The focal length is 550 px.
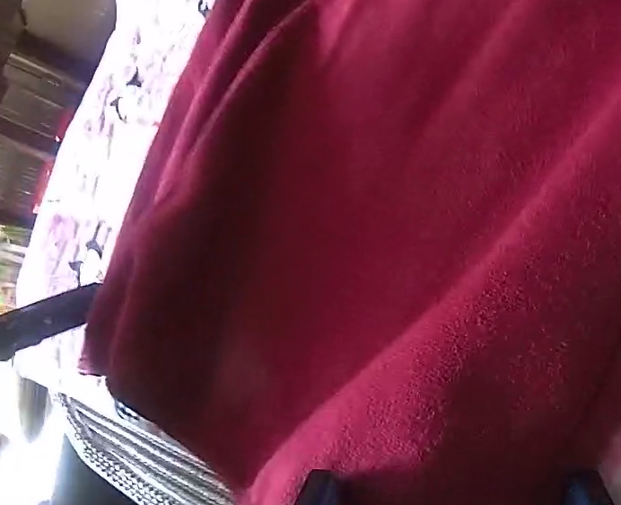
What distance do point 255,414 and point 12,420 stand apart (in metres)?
2.18

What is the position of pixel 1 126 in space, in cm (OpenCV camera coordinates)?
(-87.8, -37.7, 135.4)

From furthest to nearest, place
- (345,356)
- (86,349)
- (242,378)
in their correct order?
(86,349), (242,378), (345,356)

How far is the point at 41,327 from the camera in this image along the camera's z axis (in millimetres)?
259

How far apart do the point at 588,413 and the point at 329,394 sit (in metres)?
0.08

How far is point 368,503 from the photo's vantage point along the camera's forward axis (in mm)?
114

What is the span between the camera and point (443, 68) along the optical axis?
183mm

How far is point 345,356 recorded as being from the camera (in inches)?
6.55

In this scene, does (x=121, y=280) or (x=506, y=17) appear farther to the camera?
(x=121, y=280)

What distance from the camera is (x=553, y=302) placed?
108 millimetres

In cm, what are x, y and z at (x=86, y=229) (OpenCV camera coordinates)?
(-17.5, -2.3, 40.8)

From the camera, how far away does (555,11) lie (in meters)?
0.15

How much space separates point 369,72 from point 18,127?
149.1 cm

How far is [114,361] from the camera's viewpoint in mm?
214

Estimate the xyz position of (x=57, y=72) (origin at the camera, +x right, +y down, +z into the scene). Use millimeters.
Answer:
(-1209, -861, 2314)

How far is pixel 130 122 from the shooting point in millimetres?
411

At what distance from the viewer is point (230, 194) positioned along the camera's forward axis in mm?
227

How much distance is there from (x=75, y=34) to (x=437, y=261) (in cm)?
250.1

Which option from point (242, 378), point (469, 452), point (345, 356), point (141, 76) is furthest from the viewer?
point (141, 76)

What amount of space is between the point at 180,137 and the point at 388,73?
4.93 inches

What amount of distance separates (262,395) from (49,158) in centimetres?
155.3

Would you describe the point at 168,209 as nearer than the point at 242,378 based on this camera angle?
No
